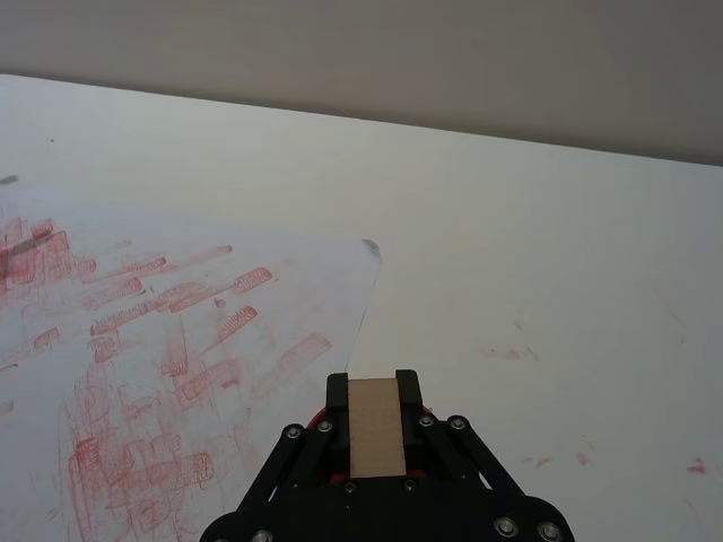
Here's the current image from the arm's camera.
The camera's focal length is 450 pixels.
Estimate how far from the lens the spot at (110, 294) is. Measure in millimetres. Answer: 247
Between the spot at (427, 414) and the spot at (566, 444), which is nearer the lens? Answer: spot at (427, 414)
What distance separates the stamp at (375, 425) from the spot at (566, 444) (millimetres)? Answer: 98
The spot at (50, 159) is further than the spot at (205, 379) by how much (millimetres)? Answer: 117
how far apart the spot at (427, 414) and the spot at (445, 153)
Measure in millimetres. Answer: 207
camera to the spot at (590, 396) longer than camera to the stamp at (375, 425)? Answer: yes
